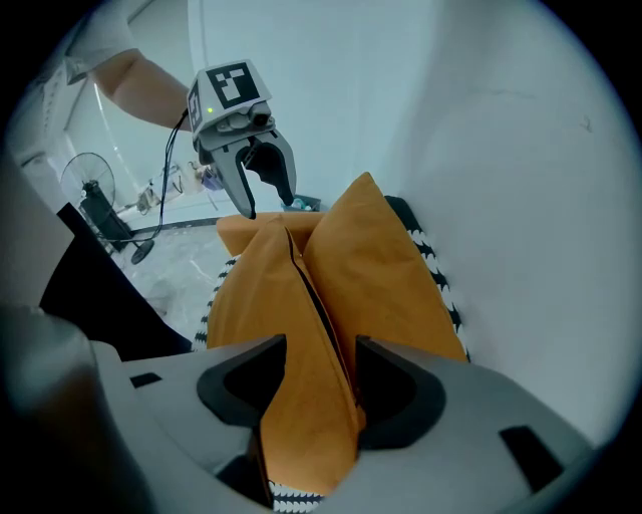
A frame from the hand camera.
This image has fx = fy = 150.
The surface at column 423, row 195 is at a depth of 28.2 cm.
The surface at column 413, row 141 is at a depth of 28.9 cm.
The surface at column 419, row 173 is at a depth of 28.6 cm.
The surface at column 300, row 195 is at a depth of 109.8 cm.
